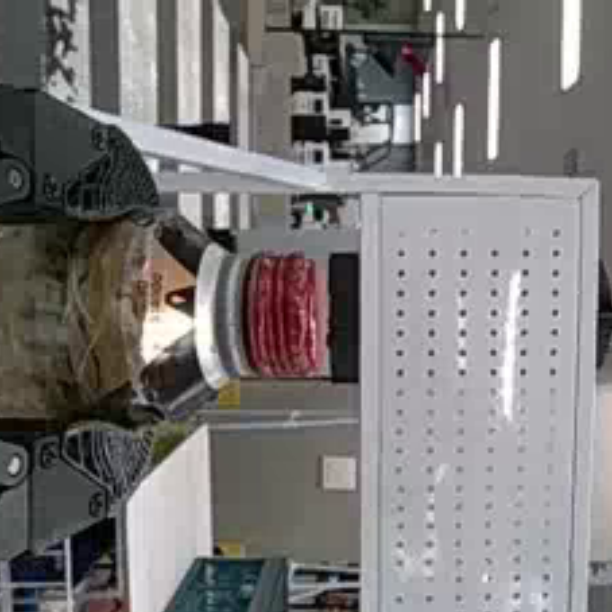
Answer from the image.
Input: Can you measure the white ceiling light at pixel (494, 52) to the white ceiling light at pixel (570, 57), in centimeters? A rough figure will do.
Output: 239 cm
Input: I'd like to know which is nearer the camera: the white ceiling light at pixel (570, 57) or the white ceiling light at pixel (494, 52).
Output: The white ceiling light at pixel (570, 57)
